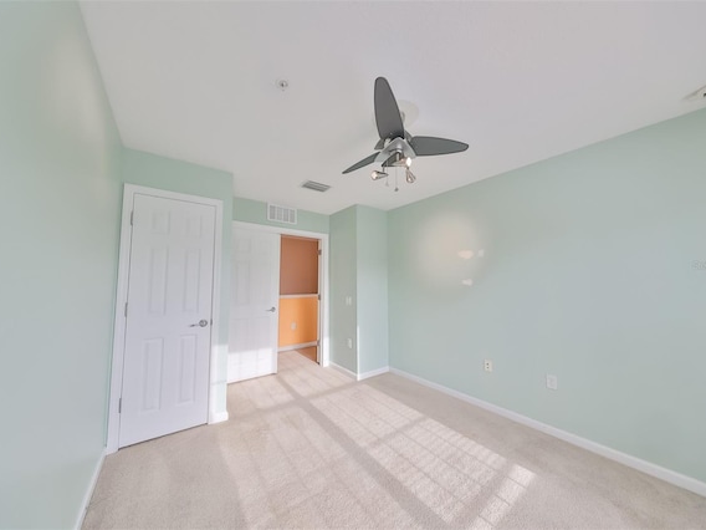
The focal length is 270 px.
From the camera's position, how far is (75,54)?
3.52 ft

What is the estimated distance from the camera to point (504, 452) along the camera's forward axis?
2.15 m

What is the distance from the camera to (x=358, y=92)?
63.2 inches

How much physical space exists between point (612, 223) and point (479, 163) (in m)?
1.11

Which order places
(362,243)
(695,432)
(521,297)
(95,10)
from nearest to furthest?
(95,10) < (695,432) < (521,297) < (362,243)

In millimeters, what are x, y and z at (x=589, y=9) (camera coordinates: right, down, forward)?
(1003, -1090, 1194)

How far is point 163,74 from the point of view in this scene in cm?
143

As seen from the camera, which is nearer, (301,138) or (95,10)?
(95,10)

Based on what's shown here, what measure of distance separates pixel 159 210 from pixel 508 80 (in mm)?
2733

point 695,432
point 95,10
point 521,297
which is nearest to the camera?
point 95,10

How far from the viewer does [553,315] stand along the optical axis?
2.45 metres

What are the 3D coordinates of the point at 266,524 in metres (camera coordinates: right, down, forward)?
(-0.48, 1.43, 1.44)

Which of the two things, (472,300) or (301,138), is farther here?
(472,300)

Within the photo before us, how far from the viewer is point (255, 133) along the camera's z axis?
2002 millimetres

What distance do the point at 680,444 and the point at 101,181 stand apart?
4098 mm

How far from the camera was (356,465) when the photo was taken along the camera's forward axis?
191cm

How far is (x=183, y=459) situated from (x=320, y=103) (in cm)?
269

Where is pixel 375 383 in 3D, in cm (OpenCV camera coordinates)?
(28, 154, 345)

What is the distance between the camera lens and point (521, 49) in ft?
4.48

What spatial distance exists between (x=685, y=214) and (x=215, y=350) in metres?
3.72

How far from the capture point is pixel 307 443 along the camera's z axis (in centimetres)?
214

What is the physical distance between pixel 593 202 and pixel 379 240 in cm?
235
